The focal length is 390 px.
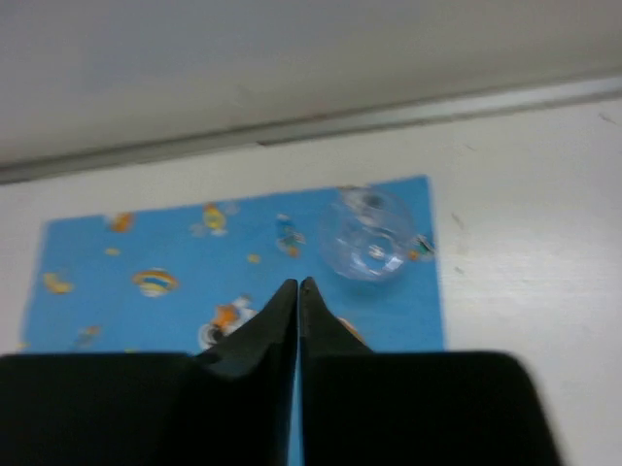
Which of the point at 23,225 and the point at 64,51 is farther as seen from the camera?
the point at 23,225

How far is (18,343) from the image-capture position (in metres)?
0.523

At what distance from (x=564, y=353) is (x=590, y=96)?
26.1 cm

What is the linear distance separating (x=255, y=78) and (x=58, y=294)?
0.396 metres

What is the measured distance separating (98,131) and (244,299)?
1.110 feet

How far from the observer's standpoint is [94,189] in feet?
1.828

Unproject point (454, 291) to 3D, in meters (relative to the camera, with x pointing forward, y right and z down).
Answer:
(0.376, 0.139, 0.055)

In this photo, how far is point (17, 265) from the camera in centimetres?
56.3

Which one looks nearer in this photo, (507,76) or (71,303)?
(507,76)

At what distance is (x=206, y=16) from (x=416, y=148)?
0.250 meters

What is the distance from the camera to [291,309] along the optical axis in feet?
0.359

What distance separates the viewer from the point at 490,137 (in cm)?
40.6

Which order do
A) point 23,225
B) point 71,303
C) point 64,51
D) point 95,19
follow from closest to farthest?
point 95,19
point 64,51
point 71,303
point 23,225

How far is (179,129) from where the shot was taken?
54.0 cm

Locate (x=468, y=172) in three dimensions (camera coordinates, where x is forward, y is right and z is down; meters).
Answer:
(0.403, 0.164, -0.067)

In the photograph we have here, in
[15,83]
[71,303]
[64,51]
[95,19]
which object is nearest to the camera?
[95,19]

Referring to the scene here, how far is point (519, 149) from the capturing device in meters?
0.394

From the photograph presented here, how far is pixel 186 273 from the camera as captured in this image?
470 millimetres

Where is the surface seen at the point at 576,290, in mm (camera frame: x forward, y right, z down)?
(345, 240, 50)

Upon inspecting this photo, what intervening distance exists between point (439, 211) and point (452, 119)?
109 mm

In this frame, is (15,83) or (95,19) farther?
(15,83)

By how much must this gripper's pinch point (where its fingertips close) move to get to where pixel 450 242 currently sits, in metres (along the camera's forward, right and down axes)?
(0.240, 0.145, -0.013)

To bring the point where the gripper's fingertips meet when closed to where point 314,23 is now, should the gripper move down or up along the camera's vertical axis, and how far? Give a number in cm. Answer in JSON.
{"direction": "up", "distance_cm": 21.7}

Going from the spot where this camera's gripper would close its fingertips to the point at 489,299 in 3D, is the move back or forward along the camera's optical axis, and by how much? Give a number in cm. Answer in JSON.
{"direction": "forward", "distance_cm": 21.6}

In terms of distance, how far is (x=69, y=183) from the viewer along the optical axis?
1.895 feet

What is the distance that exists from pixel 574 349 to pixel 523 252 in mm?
95

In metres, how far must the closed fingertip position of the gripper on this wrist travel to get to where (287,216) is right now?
0.303
